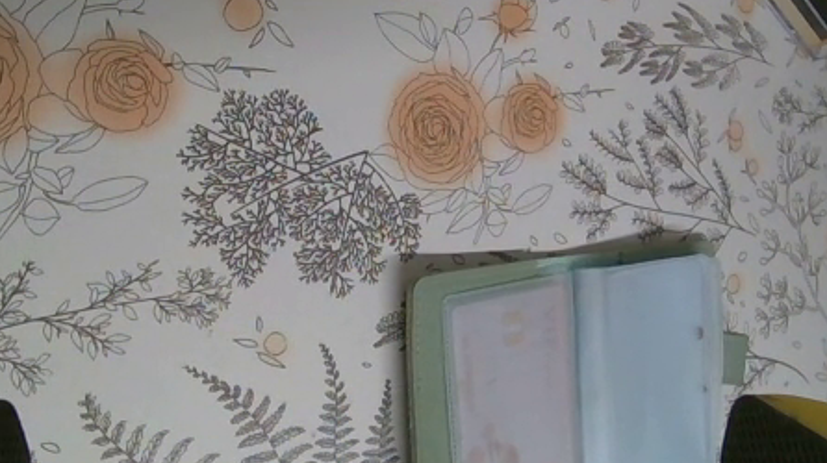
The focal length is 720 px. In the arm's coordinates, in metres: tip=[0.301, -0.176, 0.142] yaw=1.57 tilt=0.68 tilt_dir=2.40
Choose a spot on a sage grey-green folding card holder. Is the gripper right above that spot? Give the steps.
Sage grey-green folding card holder: pixel (566, 410)
Going straight down, the gripper lands at: (153, 305)
Gap right in the image ≈ 0.147 m
Gap up in the image ≈ -0.050 m
Image right, in the arm's axes = (cos(yaw), sin(yaw)) = (cos(1.57), sin(1.57)) = (0.001, 1.000)
Image up, in the arm's axes = (-sin(yaw), cos(yaw)) = (-1.000, 0.001)
Move = gap right · image right + gap up · image up = 0.147 · (0.001, 1.000) + (-0.050) · (-1.000, 0.001) = (0.050, 0.147) m
Target = tip + move = (0.301, -0.176) + (0.050, 0.147) = (0.351, -0.029) m
Distance to move = √(0.050² + 0.147²) = 0.155 m
Lined up (within 0.02 m)? 0.155 ≥ 0.02, so no
